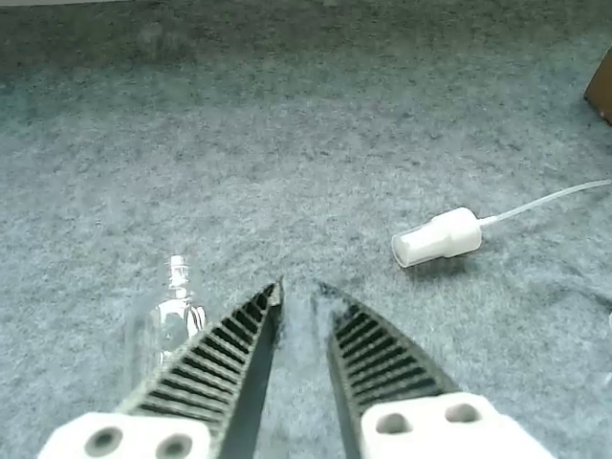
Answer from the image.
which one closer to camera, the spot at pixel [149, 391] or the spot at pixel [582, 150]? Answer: spot at pixel [149, 391]
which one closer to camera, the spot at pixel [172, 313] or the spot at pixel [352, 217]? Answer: spot at pixel [172, 313]
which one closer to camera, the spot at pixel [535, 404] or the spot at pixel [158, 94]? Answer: spot at pixel [535, 404]
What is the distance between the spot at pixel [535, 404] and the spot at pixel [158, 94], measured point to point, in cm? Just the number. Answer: 29.3
